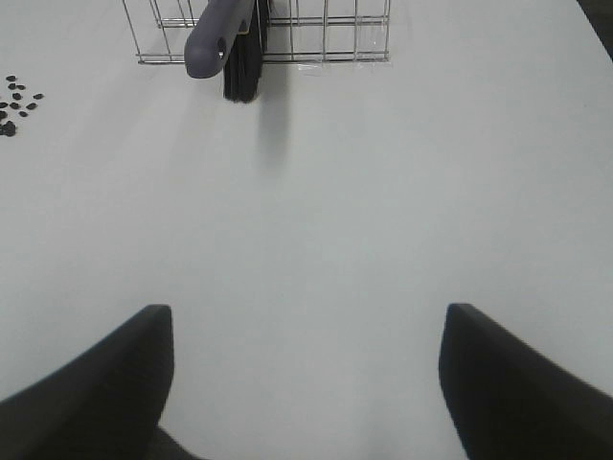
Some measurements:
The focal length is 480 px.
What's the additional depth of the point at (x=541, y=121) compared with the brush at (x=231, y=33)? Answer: Approximately 105 millimeters.
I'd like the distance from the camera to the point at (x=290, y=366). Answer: It's about 340 millimeters away.
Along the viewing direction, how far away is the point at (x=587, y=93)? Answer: It's about 520 millimeters away.
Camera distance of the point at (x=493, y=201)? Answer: Around 429 millimeters.
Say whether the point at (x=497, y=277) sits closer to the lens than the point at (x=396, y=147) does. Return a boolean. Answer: true
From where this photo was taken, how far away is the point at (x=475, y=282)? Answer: Estimated at 378 millimeters.
